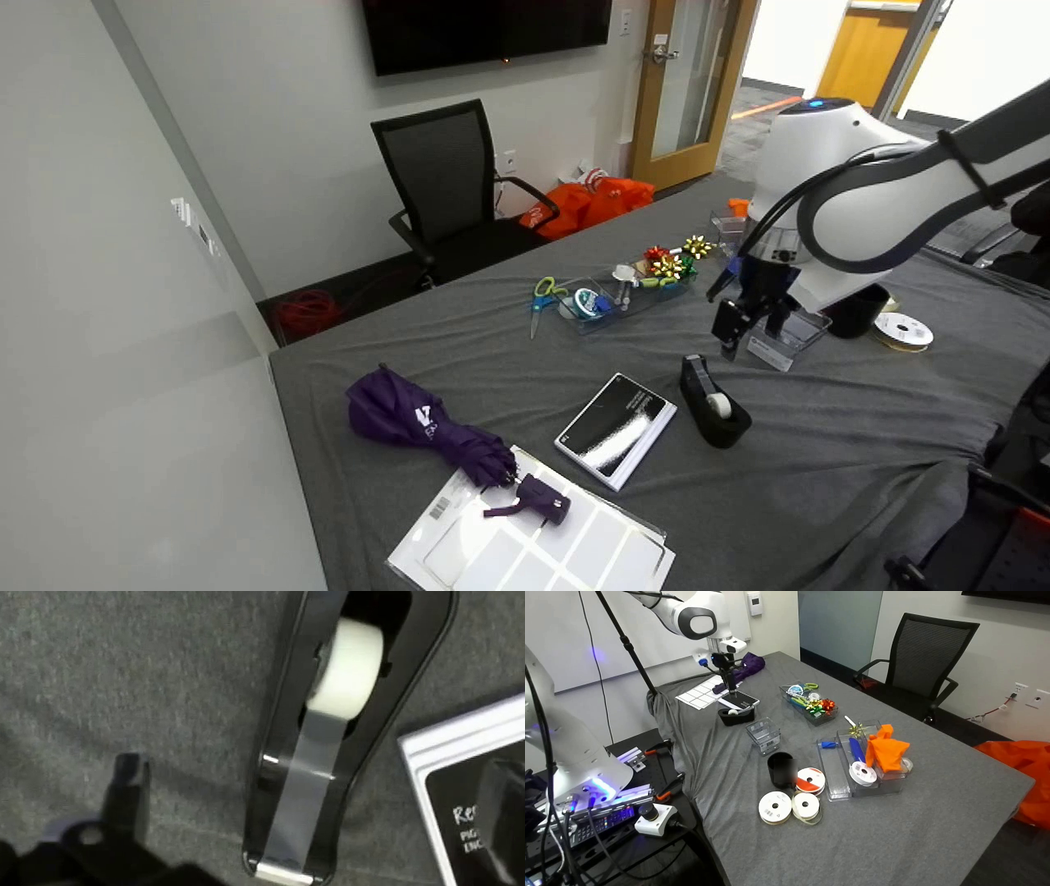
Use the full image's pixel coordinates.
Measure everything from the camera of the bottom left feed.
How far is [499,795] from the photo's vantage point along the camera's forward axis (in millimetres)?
158

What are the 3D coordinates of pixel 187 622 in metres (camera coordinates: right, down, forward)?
(-0.039, -0.060, 0.314)

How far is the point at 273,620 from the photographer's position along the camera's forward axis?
0.32m

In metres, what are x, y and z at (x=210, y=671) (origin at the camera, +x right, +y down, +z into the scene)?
(-0.027, -0.035, 0.323)

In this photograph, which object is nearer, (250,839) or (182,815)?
(250,839)

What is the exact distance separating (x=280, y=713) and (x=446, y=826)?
12.1cm

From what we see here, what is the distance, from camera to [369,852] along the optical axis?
0.36m

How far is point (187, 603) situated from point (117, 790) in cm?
19.6

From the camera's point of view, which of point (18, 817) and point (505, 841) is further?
point (18, 817)

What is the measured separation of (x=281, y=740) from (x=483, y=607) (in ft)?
0.42

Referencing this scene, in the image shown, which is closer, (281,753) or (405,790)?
(281,753)

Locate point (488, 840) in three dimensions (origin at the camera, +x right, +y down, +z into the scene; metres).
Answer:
(0.057, 0.026, 0.166)

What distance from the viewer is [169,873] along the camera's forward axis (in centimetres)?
9.7

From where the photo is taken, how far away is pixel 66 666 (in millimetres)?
317

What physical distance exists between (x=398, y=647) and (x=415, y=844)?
0.451 ft

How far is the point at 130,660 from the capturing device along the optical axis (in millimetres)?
318

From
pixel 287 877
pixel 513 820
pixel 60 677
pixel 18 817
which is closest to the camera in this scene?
pixel 513 820

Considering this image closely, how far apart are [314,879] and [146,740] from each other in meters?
0.12

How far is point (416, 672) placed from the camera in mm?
277

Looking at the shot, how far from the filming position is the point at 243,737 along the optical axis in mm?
336

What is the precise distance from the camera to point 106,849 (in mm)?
110

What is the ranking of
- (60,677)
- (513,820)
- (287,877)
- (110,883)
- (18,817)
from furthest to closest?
1. (18,817)
2. (60,677)
3. (287,877)
4. (513,820)
5. (110,883)

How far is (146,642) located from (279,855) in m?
0.13
